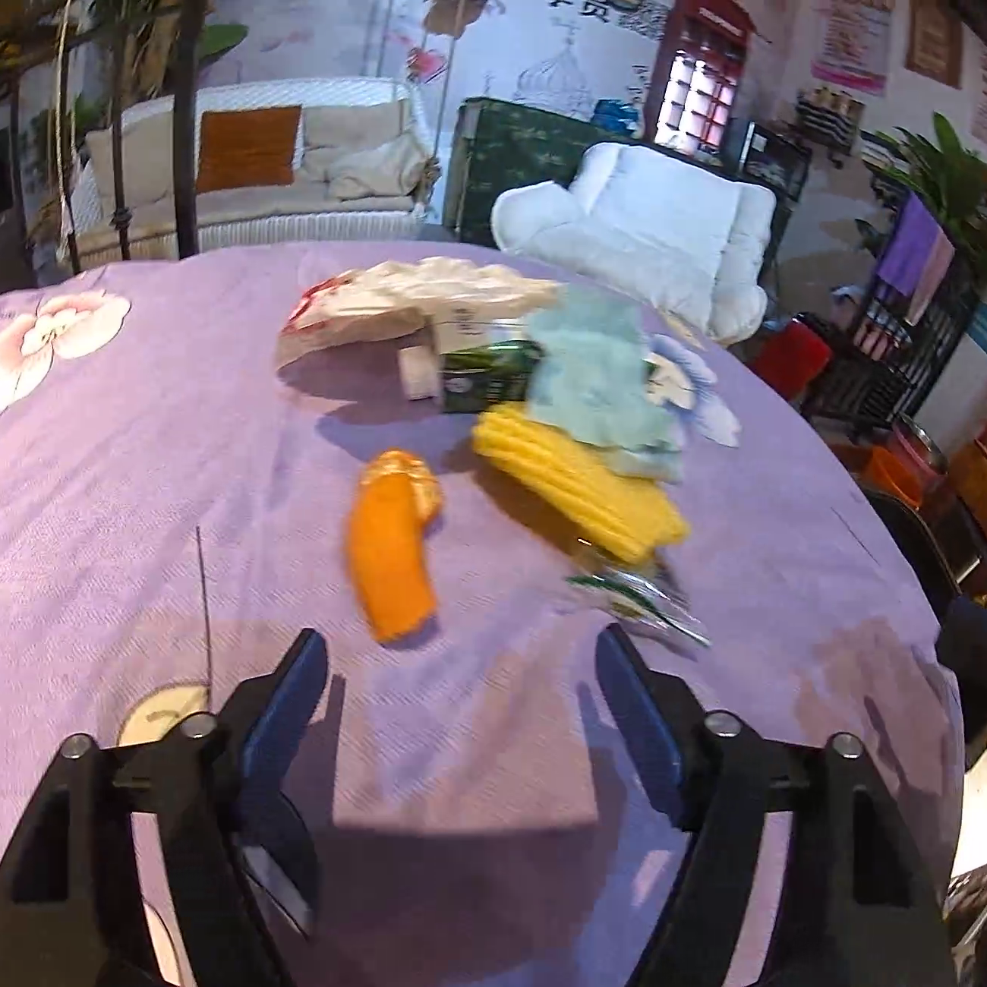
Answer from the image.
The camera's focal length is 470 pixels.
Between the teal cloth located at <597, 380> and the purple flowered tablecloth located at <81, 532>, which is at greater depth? The teal cloth
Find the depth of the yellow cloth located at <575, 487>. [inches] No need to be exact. Approx. 7 inches
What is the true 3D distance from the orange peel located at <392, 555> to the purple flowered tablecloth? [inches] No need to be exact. Approx. 5 inches
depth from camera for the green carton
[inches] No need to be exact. Approx. 8 inches
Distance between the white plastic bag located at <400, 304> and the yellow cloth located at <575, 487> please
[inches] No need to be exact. Approx. 4 inches
